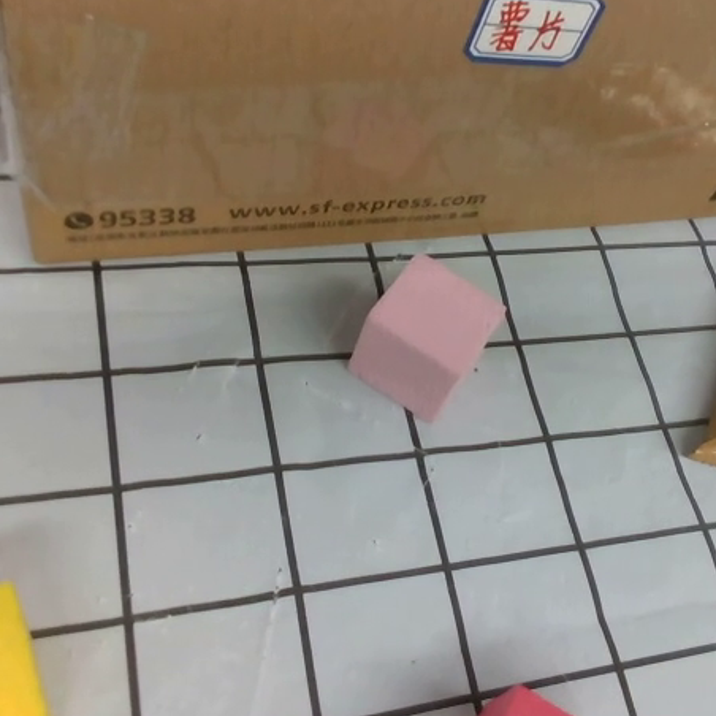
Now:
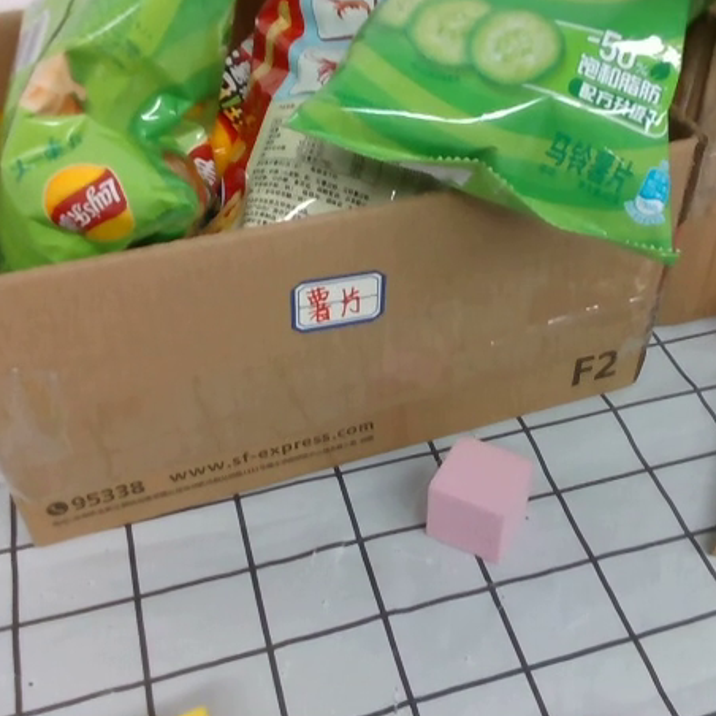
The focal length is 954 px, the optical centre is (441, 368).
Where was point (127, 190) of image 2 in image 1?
out of view
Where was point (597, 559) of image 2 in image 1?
[553, 440]
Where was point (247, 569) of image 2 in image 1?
[100, 373]
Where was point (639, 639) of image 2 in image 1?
[586, 549]
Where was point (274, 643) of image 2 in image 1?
[124, 484]
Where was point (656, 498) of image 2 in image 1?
[633, 372]
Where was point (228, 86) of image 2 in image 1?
out of view
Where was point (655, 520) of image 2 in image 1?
[627, 401]
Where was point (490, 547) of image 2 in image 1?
[425, 403]
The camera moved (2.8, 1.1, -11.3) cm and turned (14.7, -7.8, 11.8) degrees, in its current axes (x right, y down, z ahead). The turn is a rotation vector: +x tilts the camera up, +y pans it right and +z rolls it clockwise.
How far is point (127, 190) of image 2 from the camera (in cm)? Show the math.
In image 1: out of view, so can't triangulate
Estimated depth: about 33.2 cm
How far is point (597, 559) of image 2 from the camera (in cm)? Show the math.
In image 1: (553, 440)
Lens distortion: small
Without the rotation = (553, 440) rotated by (-14.7, 7.8, -11.8) degrees = (737, 660)
Shift in x = 737 - 597 = 140 px
Pixels from centre = 737 - 441 = 296 px
Depth = (focal length * move right - pixels from centre * move ahead) / shift = (954 * 2.8 - 296 * (-11.3)) / 140 = (2671.2 - (-3344.8)) / 140 = 6016 / 140 = 43.0 cm
